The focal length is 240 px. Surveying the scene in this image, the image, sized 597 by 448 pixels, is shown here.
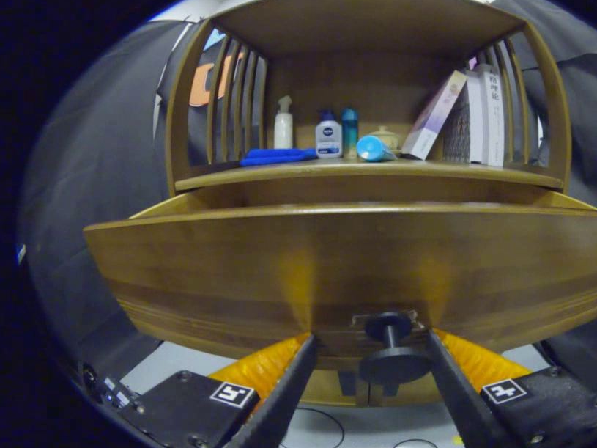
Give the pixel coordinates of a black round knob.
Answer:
[395,361]

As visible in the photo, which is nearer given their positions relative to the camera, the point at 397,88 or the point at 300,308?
the point at 300,308

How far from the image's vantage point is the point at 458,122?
368 mm

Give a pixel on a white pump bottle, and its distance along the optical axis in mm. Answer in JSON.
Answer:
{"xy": [283, 125], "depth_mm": 525}

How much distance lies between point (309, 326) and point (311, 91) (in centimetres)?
60.5

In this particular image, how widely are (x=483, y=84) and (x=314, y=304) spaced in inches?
20.21

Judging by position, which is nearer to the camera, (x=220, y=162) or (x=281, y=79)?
(x=220, y=162)

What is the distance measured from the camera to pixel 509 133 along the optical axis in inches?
10.55

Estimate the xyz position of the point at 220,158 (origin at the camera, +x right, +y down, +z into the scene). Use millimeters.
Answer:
(-156, -140, 418)

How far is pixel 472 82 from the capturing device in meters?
0.282

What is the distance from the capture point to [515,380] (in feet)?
0.128

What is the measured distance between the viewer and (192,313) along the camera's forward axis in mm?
182

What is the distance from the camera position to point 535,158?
0.214m

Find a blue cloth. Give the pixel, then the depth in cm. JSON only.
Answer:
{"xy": [277, 156], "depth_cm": 45.8}

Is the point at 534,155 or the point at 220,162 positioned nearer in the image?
the point at 534,155

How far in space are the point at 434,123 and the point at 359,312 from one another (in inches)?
15.38

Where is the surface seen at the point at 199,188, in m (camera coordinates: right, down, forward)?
(-0.142, -0.057, 0.305)

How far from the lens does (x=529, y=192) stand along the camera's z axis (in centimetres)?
20.9

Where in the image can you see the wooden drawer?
(363, 266)

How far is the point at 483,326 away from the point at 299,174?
9.45 inches

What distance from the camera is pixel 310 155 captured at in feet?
1.598
